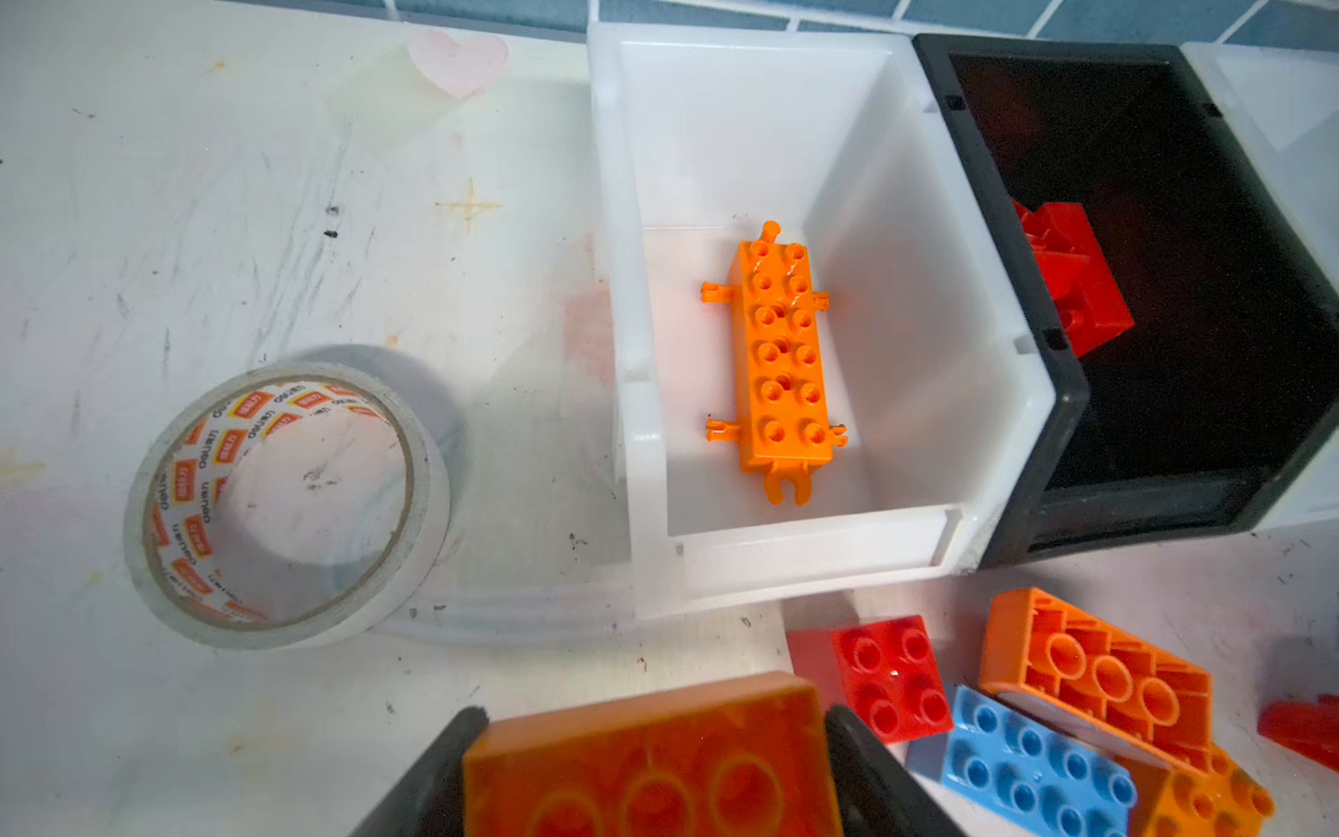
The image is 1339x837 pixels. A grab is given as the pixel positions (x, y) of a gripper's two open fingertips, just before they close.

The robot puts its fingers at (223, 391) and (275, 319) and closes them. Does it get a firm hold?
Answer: No

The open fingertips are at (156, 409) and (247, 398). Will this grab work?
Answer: No

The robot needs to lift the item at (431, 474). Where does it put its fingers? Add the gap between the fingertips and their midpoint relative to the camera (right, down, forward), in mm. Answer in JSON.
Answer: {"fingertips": [[353, 445], [399, 370]], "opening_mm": 33, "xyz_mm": [-109, -15, 185]}

